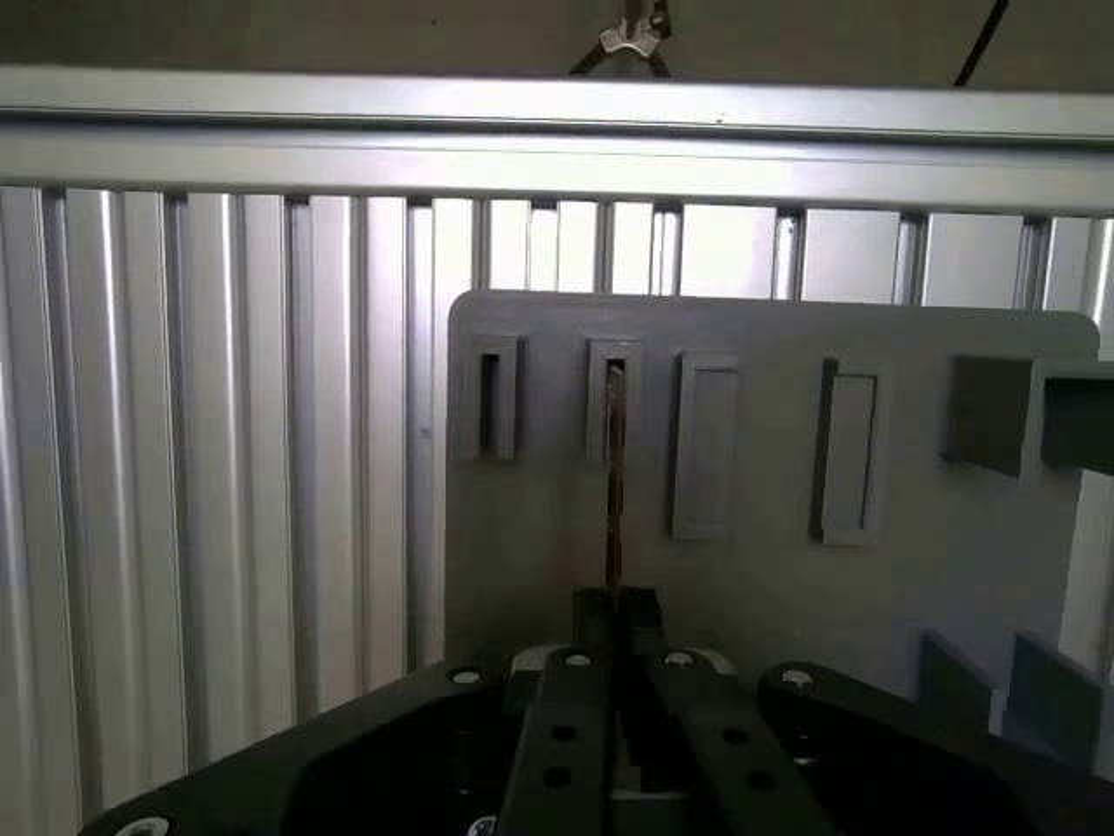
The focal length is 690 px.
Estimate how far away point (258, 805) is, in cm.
7.9
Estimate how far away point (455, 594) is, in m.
0.226
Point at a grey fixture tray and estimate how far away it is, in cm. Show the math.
Position in the image: (803, 523)
Opposite edges: (448, 480), (1074, 508)
Apparent span = √((1074 − 448)² + (508 − 480)²) = 627 px
Actual span ≈ 20.5 cm
Distance = focal length × actual span ÷ apparent span = 690 × 20.5 ÷ 627 = 22.6 cm
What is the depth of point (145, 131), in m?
0.220
